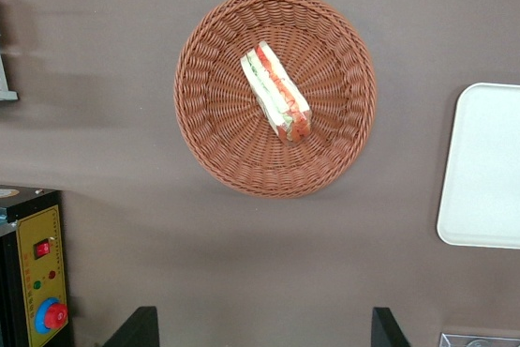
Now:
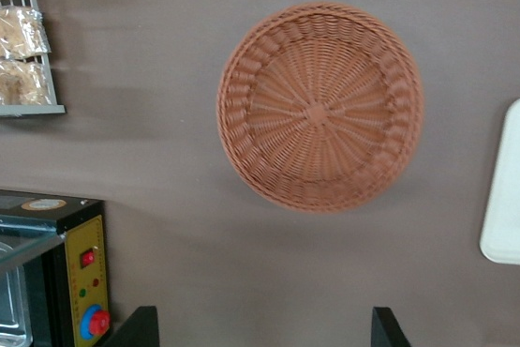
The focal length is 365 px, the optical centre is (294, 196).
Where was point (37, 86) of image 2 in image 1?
out of view
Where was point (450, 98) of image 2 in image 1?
[404, 84]
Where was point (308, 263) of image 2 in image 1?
[271, 250]
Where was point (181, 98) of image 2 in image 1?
[139, 84]
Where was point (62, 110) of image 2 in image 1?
[14, 96]
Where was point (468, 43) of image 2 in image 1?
[420, 32]
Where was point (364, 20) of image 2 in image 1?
[317, 6]
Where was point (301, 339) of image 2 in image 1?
[265, 327]
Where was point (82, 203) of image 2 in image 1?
[37, 192]
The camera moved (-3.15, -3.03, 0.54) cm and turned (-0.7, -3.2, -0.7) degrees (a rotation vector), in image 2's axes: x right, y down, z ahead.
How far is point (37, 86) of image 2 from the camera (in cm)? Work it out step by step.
Match in image 1: out of view, so can't triangulate
Depth by eye ~ 57.5 cm
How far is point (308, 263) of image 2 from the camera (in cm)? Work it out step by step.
Match in image 1: (271, 250)
Lens distortion: small
With the camera's turn undone = (271, 250) rotated by (0.7, 3.2, 0.7) degrees = (291, 245)
Disparity in y = 245 - 263 = -18 px
Pixels from centre = 245 - 196 = 49 px
Depth = (focal length * move down - pixels from centre * move ahead) / disparity = (365 * (-3.03) - 49 * 0.54) / (-18) = (-1105.95 - 26.46) / (-18) = -1132.41 / (-18) = 62.9 cm
